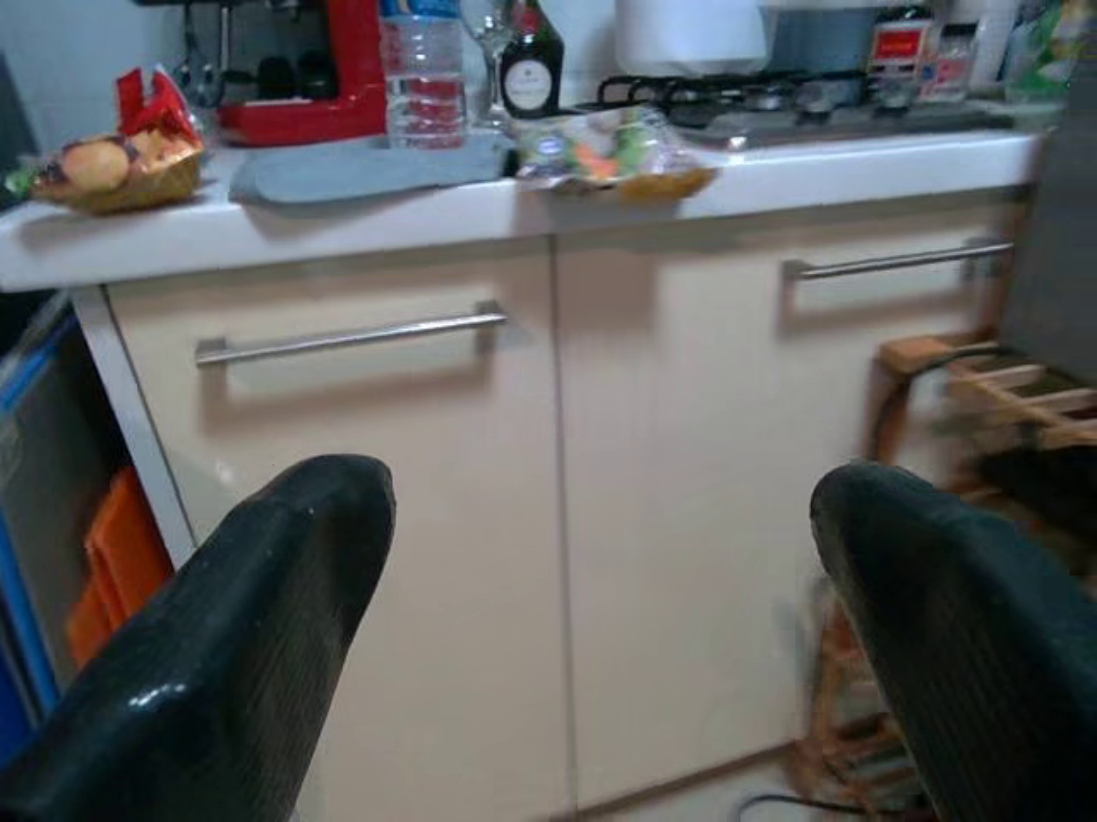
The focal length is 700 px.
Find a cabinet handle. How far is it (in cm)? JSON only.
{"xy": [215, 351], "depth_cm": 42.4}
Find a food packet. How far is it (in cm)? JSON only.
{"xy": [623, 149], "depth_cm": 42.1}
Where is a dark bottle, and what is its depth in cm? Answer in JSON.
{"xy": [532, 67], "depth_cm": 82.3}
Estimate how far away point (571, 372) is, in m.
0.52
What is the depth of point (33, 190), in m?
0.35
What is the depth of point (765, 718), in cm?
86.3
